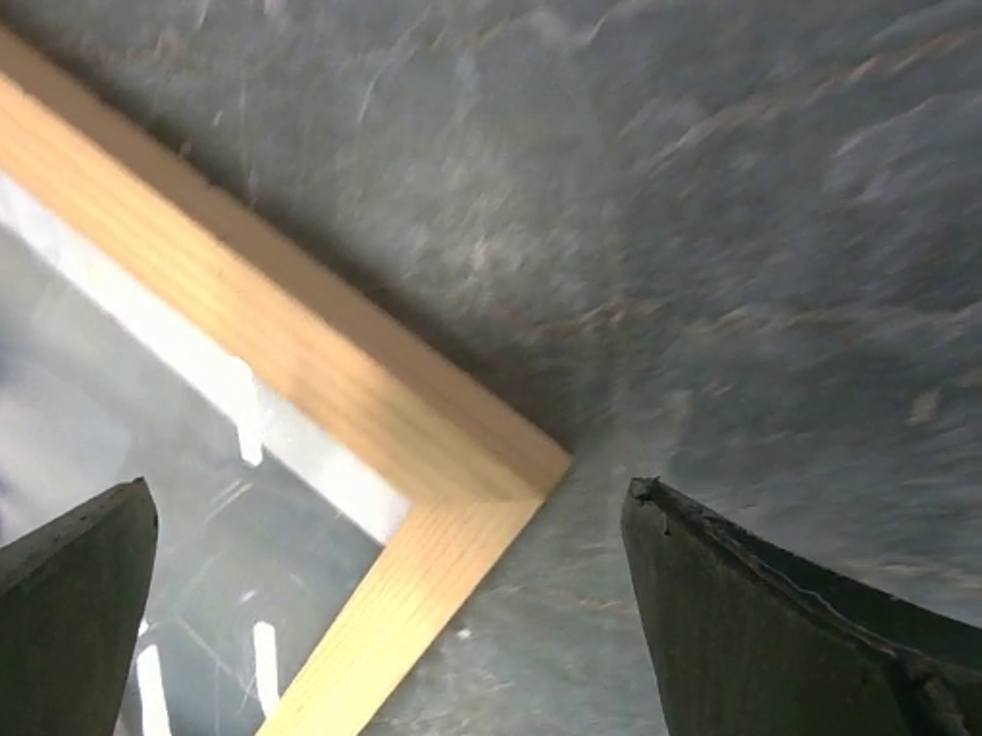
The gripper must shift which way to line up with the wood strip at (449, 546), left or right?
In the photo, the wood strip at (449, 546) is found to the right of the gripper.
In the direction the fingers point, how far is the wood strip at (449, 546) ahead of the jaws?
To be level with the wood strip at (449, 546), the gripper must still advance 0.8 centimetres.
